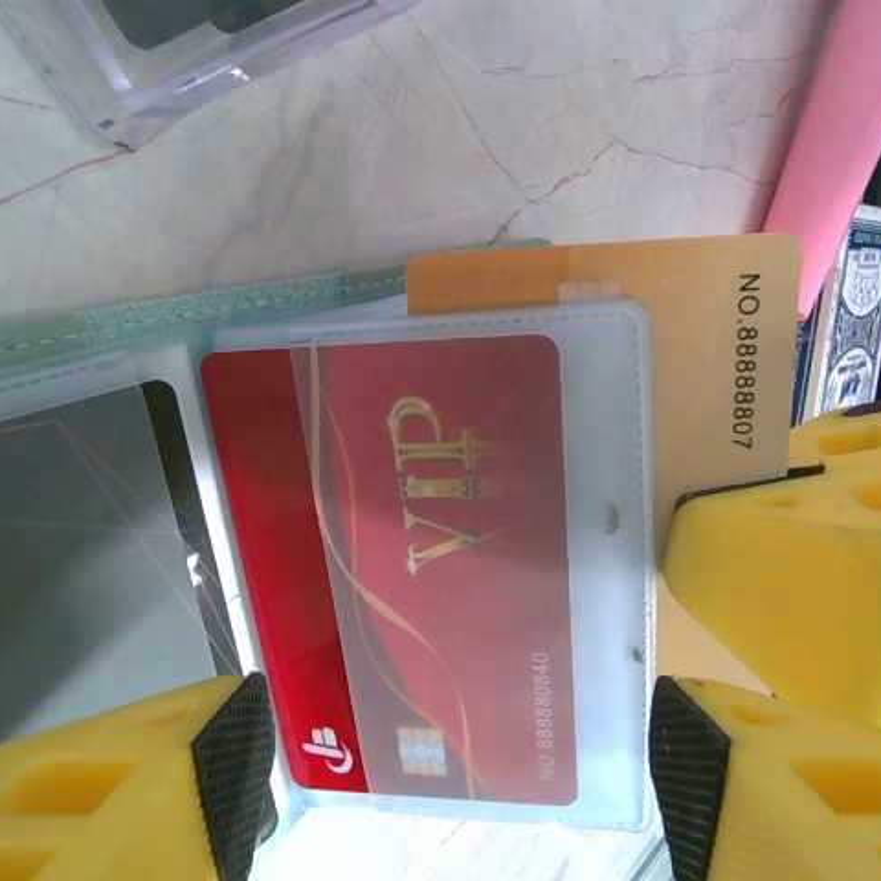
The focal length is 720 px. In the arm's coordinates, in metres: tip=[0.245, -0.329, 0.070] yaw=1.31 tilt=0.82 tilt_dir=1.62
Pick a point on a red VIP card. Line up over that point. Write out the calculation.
Red VIP card: pixel (430, 551)
Where the gripper would land: (313, 631)
Gap right in the image ~ 0.010 m
Gap up in the image ~ 0.015 m
Image right, in the arm's axes = (cos(yaw), sin(yaw)) = (cos(1.31), sin(1.31)) = (0.258, 0.966)
Image up, in the arm's axes = (-sin(yaw), cos(yaw)) = (-0.966, 0.258)
Move = gap right * image right + gap up * image up = 0.010 * (0.258, 0.966) + 0.015 * (-0.966, 0.258) = (-0.012, 0.014) m
Target = tip + move = (0.245, -0.329) + (-0.012, 0.014) = (0.233, -0.315) m
Length of the move = sqrt((-0.012)**2 + 0.014**2) = 0.018 m
Lined up to begin with (within 0.02 m)? 0.018 < 0.02, so yes
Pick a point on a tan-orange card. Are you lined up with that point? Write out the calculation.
Tan-orange card: pixel (669, 294)
Where the gripper would land: (313, 631)
Gap right in the image ~ 0.031 m
Gap up in the image ~ 0.053 m
Image right, in the arm's axes = (cos(yaw), sin(yaw)) = (cos(1.31), sin(1.31)) = (0.258, 0.966)
Image up, in the arm's axes = (-sin(yaw), cos(yaw)) = (-0.966, 0.258)
Move = gap right * image right + gap up * image up = 0.031 * (0.258, 0.966) + 0.053 * (-0.966, 0.258) = (-0.043, 0.044) m
Target = tip + move = (0.245, -0.329) + (-0.043, 0.044) = (0.202, -0.285) m
Length of the move = sqrt((-0.043)**2 + 0.044**2) = 0.062 m
Lined up (within 0.02 m)? 0.062 >= 0.02, so no
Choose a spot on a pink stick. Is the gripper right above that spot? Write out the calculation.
Pink stick: pixel (870, 129)
Where the gripper would land: (313, 631)
Gap right in the image ~ 0.194 m
Gap up in the image ~ 0.097 m
Image right, in the arm's axes = (cos(yaw), sin(yaw)) = (cos(1.31), sin(1.31)) = (0.258, 0.966)
Image up, in the arm's axes = (-sin(yaw), cos(yaw)) = (-0.966, 0.258)
Move = gap right * image right + gap up * image up = 0.194 * (0.258, 0.966) + 0.097 * (-0.966, 0.258) = (-0.044, 0.212) m
Target = tip + move = (0.245, -0.329) + (-0.044, 0.212) = (0.201, -0.117) m
Length of the move = sqrt((-0.044)**2 + 0.212**2) = 0.217 m
Lined up (within 0.02 m)? 0.217 >= 0.02, so no
